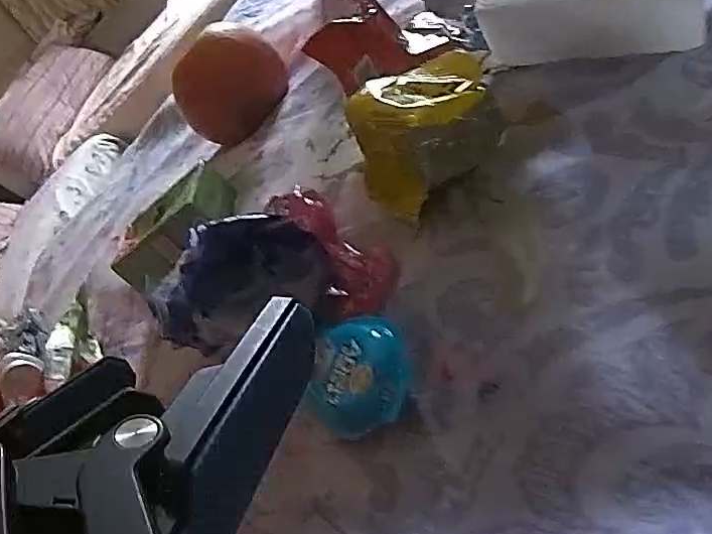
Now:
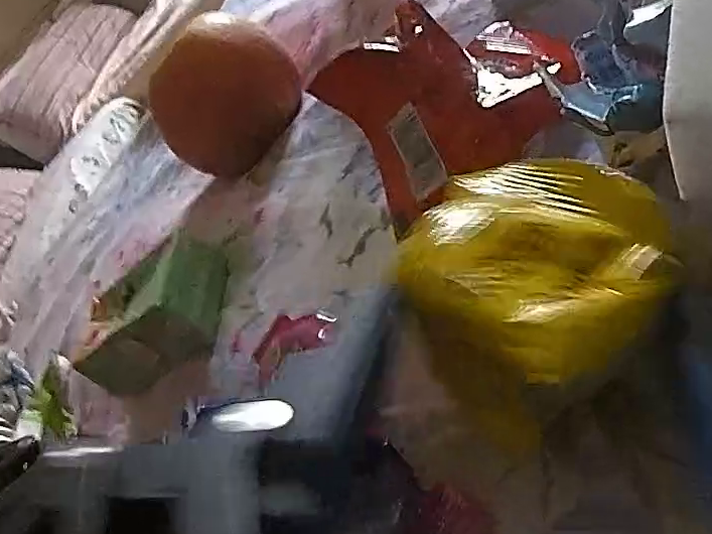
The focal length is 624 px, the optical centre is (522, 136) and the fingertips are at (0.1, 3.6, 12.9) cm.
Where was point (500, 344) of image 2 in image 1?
[396, 133]
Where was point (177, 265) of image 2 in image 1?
[204, 179]
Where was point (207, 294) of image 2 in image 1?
[222, 206]
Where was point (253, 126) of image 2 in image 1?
[252, 104]
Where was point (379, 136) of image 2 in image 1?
[346, 77]
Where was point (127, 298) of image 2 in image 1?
[159, 215]
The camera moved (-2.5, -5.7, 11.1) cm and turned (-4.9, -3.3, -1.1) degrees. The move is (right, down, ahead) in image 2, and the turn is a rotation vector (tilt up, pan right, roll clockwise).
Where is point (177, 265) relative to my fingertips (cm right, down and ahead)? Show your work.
In image 1: (204, 179)
Lens distortion: too large to triangulate
Depth by eye: about 22.4 cm
Right of the camera: about -14.1 cm
Down from the camera: about 5.3 cm
Offset = (right, down, depth) - fingertips = (-14.1, 5.3, 22.4) - (0.1, 3.6, 12.9) = (-14.2, 1.7, 9.5) cm
Between the fingers? no
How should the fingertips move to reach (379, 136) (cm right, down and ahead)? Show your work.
In image 1: (346, 77)
Lens distortion: small
Corrected for the turn = (346, 77) rotated by (4.9, 3.3, 1.1) degrees = (384, 21)
Parallax in y = 21 - 136 = -115 px
Pixels from centre = 21 - 136 = -115 px
Depth = (focal length * move down - pixels from centre * move ahead) / parallax = (624 * (-5.7) - (-115) * 11.1) / (-115) = (-3556.8 - (-1276.5)) / (-115) = -2280.3 / (-115) = 19.8 cm
Right of the camera = (x - centre x) * depth / focal length = (379 - 522) * 19.8 / 624 = -4.5 cm
Down from the camera = (y - centre y) * depth / focal length = (136 - 136) * 19.8 / 624 = 0.0 cm
Offset = (right, down, depth) - fingertips = (-4.5, 0.0, 19.8) - (0.1, 3.6, 12.9) = (-4.6, -3.6, 6.9) cm
Between the fingers? no
